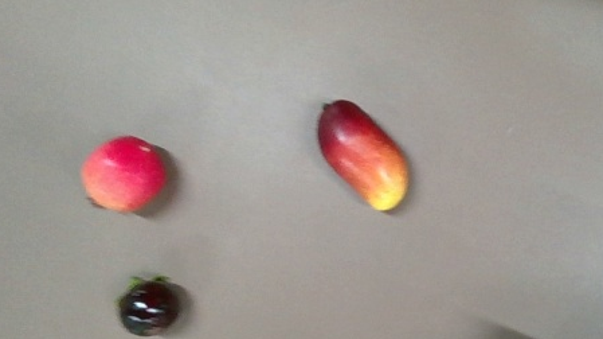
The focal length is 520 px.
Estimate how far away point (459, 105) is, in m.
0.556
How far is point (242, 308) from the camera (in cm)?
57.9
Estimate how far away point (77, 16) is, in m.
0.592
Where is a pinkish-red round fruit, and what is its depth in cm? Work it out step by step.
Pixel: (124, 171)
Opposite edges: (95, 202), (151, 145)
Span in the image = √((151 - 95)² + (202 - 145)²) = 80 px
True span ≈ 8.1 cm
Depth = focal length × true span / span in the image = 520 × 8.1 / 80 = 52.6 cm
